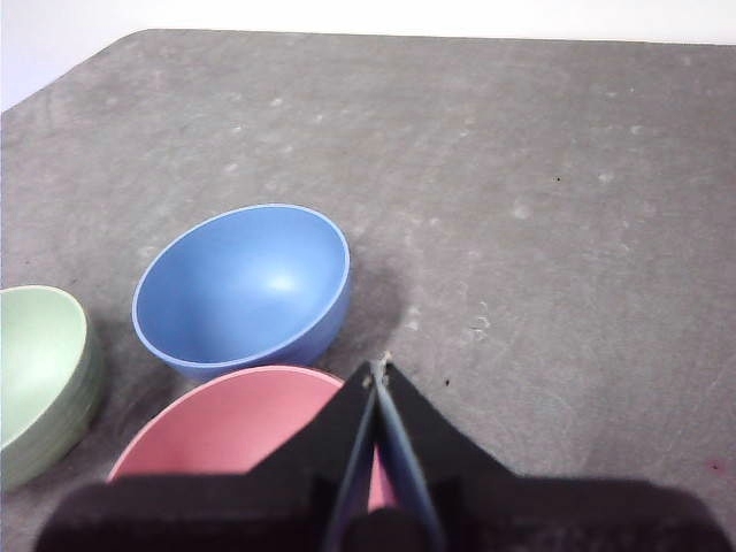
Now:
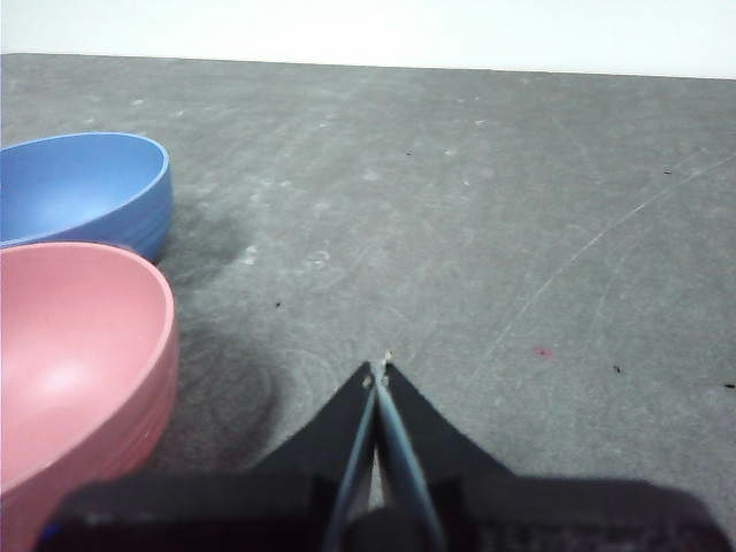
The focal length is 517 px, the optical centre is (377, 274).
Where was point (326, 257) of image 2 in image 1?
[485, 324]
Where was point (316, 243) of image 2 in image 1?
[474, 305]
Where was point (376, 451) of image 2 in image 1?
on the gripper
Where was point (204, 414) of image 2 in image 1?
hidden
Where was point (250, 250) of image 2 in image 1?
[412, 311]
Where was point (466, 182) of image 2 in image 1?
[625, 223]
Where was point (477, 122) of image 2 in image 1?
[634, 129]
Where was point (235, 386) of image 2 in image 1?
hidden
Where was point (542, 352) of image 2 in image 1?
[715, 466]
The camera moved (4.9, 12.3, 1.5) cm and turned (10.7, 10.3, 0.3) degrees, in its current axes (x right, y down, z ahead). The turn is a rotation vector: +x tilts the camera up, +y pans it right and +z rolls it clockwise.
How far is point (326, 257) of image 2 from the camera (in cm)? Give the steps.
In image 1: (485, 324)
Lens distortion: small
With the camera's turn undone = (485, 324) rotated by (-10.7, -10.3, -0.3) degrees = (393, 422)
Disparity in y = 422 - 257 = 165 px
Pixels from centre = 422 - 274 = 148 px
Depth = (focal length · move down - pixels from centre · move ahead) / disparity = (517 · 12.3 - 148 · 1.5) / 165 = (6359.1 - 222) / 165 = 6137.1 / 165 = 37.2 cm
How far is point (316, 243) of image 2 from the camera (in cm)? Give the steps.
In image 1: (474, 305)
Lens distortion: small
With the camera's turn undone = (474, 305) rotated by (-10.7, -10.3, -0.3) degrees = (382, 403)
Disparity in y = 403 - 243 = 160 px
Pixels from centre = 403 - 274 = 129 px
Depth = (focal length · move down - pixels from centre · move ahead) / disparity = (517 · 12.3 - 129 · 1.5) / 160 = (6359.1 - 193.5) / 160 = 6165.6 / 160 = 38.5 cm
